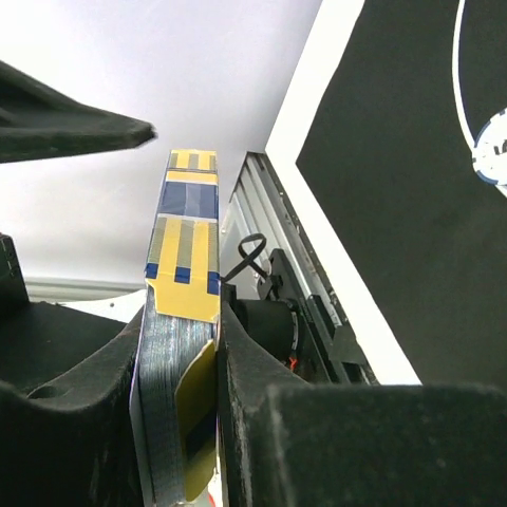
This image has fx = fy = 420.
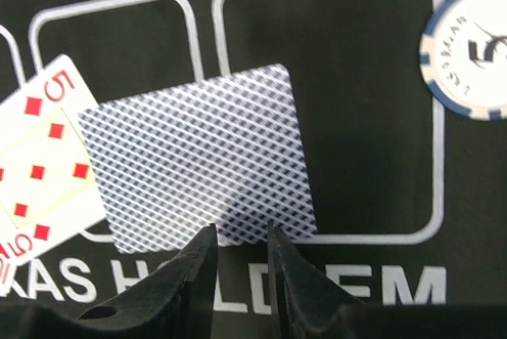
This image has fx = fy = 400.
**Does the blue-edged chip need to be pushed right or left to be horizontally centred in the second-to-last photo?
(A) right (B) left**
B

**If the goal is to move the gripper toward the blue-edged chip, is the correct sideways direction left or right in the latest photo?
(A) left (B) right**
B

